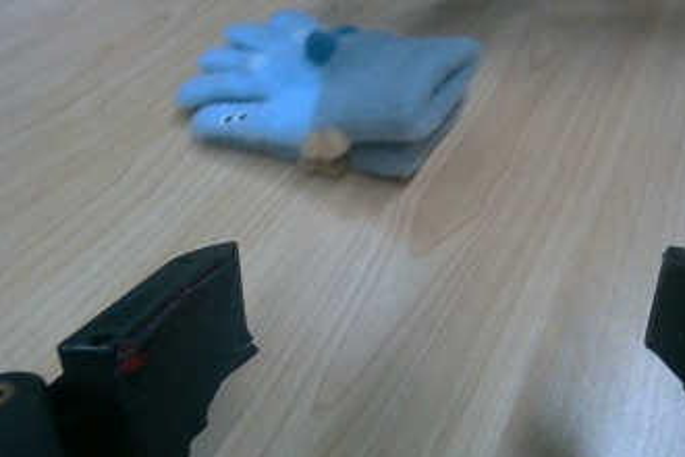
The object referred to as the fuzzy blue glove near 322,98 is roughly 117 millimeters long.
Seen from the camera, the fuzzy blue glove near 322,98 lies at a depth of 177 millimeters.
